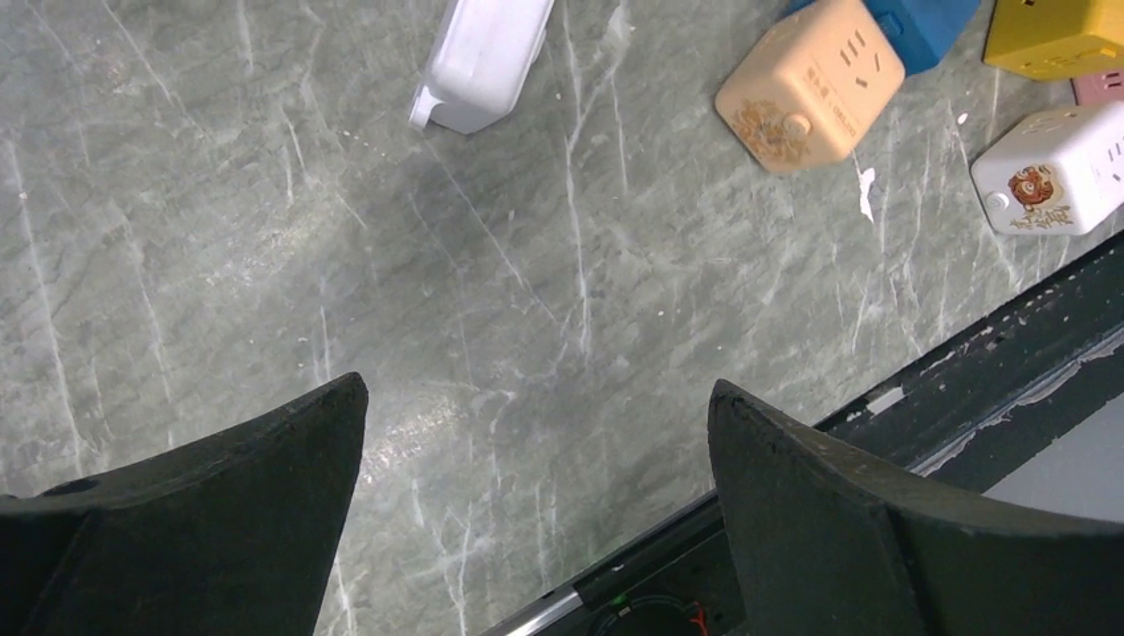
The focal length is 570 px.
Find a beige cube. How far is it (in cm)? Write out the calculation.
Position in the image: (809, 89)
Opposite edges: (764, 35), (864, 135)
Size in the image = √((864 - 764)² + (135 - 35)²) = 141 px
Real size ≈ 6.7 cm
Depth = focal length × real size / size in the image = 570 × 6.7 / 141 = 27.1 cm
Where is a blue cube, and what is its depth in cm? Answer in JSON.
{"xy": [915, 32], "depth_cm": 26.1}
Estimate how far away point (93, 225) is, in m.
0.236
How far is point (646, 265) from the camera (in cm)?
31.1
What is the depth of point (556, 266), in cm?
29.6
